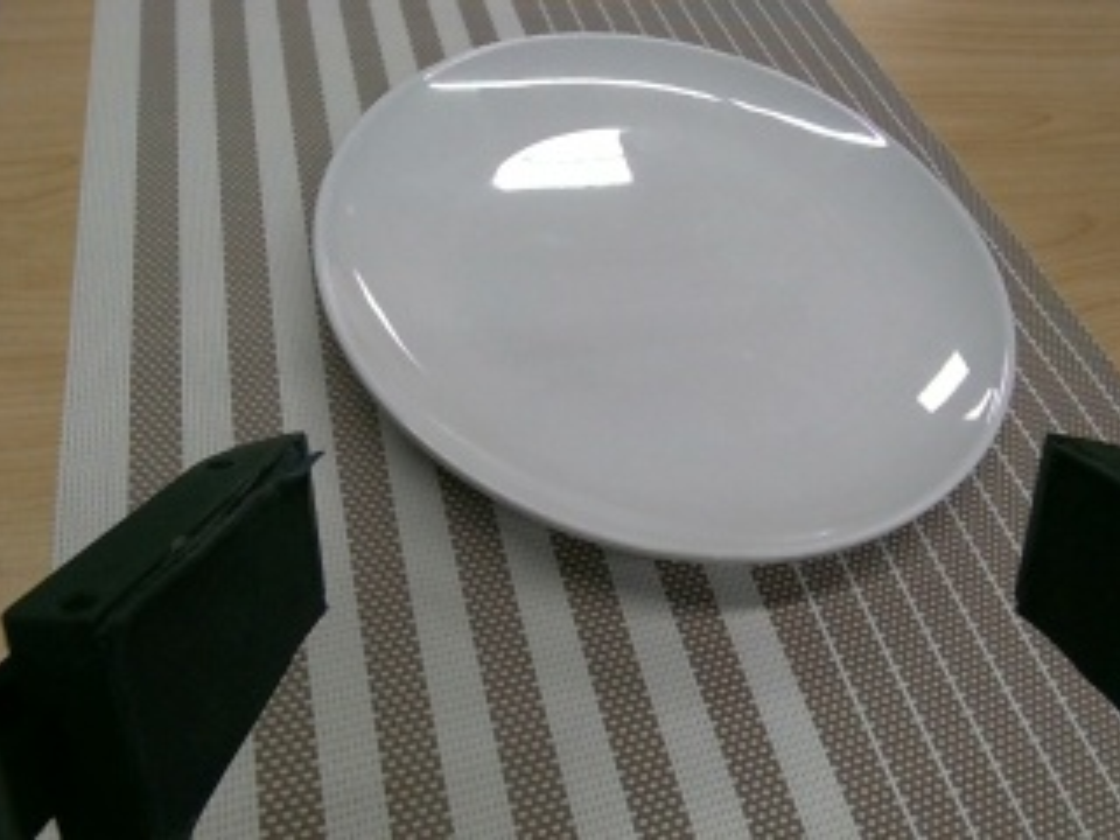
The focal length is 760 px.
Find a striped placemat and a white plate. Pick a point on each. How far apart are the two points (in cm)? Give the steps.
Striped placemat: at (544, 687), depth ≈ 16.1 cm
White plate: at (659, 288), depth ≈ 23.0 cm
Gap in the image plane ≈ 10.1 cm
Depth gap = 23.0 − 16.1 = 6.9 cm
Distance = √(gap in the image plane² + depth gap²) = √(10.1² + 6.9²) = 12.2 cm
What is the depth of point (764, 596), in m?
0.181
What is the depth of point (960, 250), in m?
0.239
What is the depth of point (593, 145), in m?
0.255
